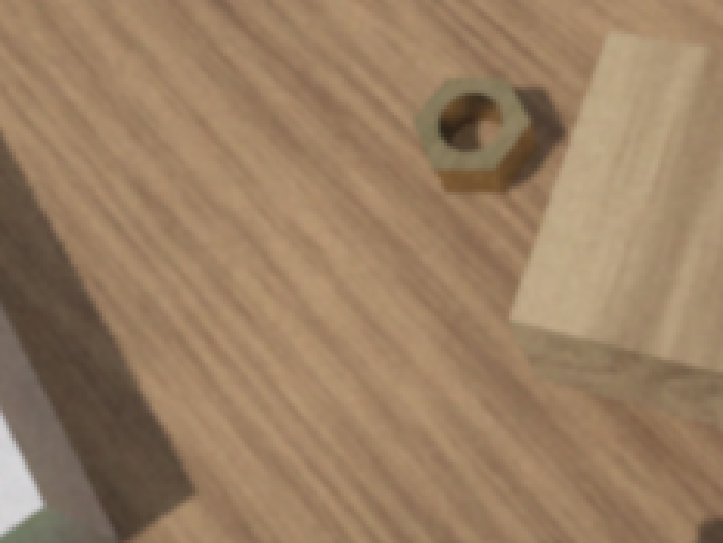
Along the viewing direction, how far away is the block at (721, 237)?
0.189 m
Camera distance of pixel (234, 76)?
0.261 m
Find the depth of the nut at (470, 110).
0.237 m
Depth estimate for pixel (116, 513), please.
0.228 m
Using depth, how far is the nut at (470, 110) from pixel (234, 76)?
0.053 m
